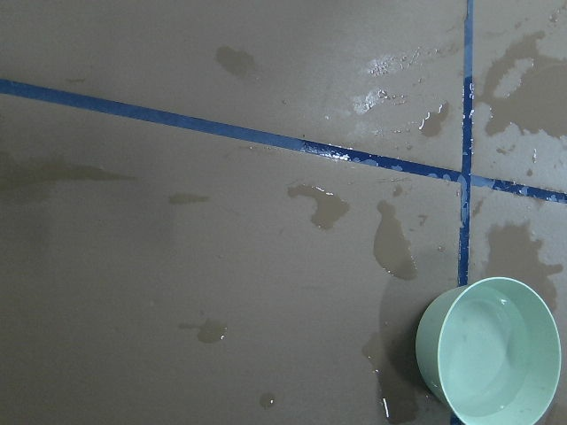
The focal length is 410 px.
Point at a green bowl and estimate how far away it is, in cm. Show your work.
Position in the image: (489, 349)
Endpoints: (416, 351), (560, 351)
Apparent size = 560 - 416 = 144 px
Actual size ≈ 12.1 cm
Depth = focal length · actual size / apparent size = 410 · 12.1 / 144 = 34.5 cm
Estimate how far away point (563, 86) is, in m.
0.426
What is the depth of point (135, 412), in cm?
27.5
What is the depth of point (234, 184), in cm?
31.1
